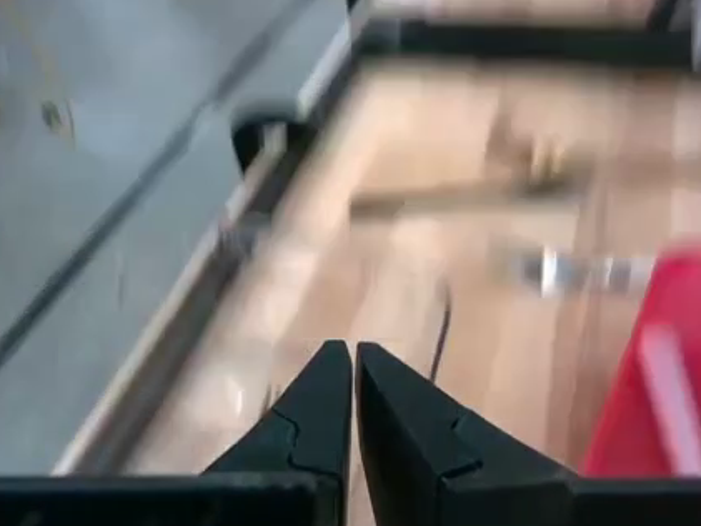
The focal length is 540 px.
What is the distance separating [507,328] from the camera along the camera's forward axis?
0.337 meters

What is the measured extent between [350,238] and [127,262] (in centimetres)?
139.7

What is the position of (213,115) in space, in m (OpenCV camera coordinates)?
(-0.537, -0.577, 2.078)

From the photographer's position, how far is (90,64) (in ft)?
8.150

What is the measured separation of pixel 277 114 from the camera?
0.455m

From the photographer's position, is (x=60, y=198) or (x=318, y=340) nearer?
(x=318, y=340)

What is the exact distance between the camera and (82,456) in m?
0.293

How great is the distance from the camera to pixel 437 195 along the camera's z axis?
41.8 centimetres

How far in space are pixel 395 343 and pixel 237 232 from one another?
5.74 inches

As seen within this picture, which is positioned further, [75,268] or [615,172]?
[75,268]

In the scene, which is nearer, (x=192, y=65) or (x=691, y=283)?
(x=691, y=283)

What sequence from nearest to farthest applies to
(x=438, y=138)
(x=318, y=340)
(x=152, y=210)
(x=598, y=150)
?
(x=318, y=340) → (x=598, y=150) → (x=438, y=138) → (x=152, y=210)

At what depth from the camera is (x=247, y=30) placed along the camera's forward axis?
98.12 inches

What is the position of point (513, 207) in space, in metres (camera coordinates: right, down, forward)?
(0.116, -0.040, 0.401)

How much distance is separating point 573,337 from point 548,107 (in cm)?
22.7

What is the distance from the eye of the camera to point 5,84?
2.460 m

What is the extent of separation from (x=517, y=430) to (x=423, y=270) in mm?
121

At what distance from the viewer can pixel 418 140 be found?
462mm

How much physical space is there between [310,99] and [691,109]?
306mm

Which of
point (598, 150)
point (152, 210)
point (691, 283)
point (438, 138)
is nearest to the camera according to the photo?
point (691, 283)

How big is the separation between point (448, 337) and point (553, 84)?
0.278m

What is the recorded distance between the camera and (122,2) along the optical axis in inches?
114.51

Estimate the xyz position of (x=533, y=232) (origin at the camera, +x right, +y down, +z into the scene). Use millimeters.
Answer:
(125, -21, 384)
